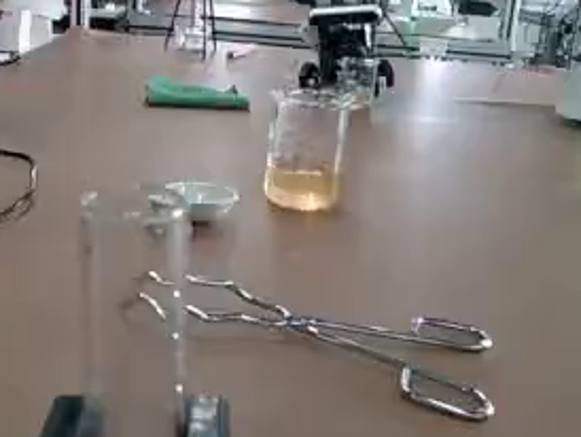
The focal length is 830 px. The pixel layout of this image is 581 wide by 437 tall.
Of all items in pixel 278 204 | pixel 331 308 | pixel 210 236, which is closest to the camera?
pixel 331 308

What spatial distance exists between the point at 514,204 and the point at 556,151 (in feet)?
0.94

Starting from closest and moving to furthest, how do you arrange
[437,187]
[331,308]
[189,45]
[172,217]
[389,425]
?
1. [172,217]
2. [389,425]
3. [331,308]
4. [437,187]
5. [189,45]

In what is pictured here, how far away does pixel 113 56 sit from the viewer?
1.58m

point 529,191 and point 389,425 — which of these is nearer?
point 389,425

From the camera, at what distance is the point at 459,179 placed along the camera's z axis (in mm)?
914

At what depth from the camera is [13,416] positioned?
1.271 feet

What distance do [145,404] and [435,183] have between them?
77.0cm

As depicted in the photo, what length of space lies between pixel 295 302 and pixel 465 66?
142.7 cm

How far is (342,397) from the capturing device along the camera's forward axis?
446mm

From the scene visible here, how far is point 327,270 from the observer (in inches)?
24.32

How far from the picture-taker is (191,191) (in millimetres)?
693

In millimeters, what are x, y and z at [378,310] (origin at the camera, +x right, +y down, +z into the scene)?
(56, 60, 557)

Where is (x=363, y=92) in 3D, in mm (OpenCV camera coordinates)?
(111, -199, 1302)

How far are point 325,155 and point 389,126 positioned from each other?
0.44 meters

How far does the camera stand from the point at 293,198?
752 millimetres

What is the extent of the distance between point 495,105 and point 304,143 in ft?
2.46

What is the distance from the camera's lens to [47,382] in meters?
0.42

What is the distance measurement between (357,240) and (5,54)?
1098 millimetres

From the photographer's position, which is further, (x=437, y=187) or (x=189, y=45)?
(x=189, y=45)

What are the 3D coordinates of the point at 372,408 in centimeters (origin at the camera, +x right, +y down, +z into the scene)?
(4.1, 9.7, 43.8)

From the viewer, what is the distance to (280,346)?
0.49 meters
